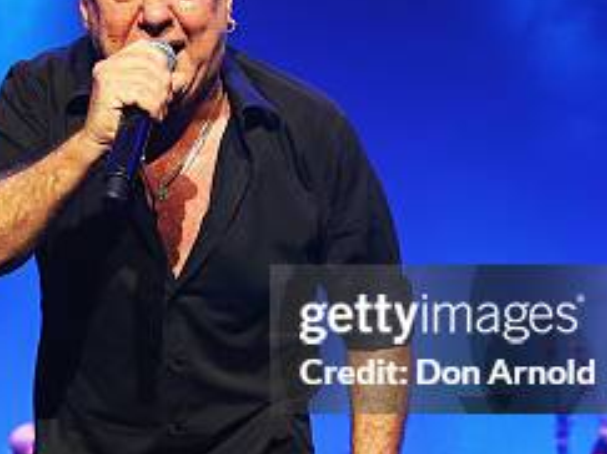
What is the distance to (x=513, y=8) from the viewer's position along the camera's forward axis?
9.13 m

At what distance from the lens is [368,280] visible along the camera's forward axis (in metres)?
2.60

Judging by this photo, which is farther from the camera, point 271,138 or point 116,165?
point 271,138

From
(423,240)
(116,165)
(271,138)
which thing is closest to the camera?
(116,165)

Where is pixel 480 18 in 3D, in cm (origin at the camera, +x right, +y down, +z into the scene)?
(105, -124, 911)

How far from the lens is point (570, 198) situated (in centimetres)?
903

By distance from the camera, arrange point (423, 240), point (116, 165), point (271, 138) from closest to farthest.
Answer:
point (116, 165), point (271, 138), point (423, 240)

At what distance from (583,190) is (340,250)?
6619 millimetres

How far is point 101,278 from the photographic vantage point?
2.45 m

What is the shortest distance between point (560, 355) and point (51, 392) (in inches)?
45.8

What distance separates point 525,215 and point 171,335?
674 cm

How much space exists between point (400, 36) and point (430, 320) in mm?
6489

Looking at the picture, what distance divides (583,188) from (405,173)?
1028 mm

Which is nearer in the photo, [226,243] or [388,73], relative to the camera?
[226,243]

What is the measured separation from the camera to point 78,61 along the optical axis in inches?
102

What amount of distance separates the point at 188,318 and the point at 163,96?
46 centimetres

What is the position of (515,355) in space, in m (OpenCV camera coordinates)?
(0.41, 0.25, 3.01)

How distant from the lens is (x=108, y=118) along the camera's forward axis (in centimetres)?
211

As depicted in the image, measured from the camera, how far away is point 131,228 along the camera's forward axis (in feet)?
8.01

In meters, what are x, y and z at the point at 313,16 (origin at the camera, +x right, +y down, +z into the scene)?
(0.06, -1.26, 9.05)

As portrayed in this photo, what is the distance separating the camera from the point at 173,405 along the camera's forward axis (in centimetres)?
242

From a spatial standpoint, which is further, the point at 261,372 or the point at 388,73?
the point at 388,73

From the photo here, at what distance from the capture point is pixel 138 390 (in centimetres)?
242
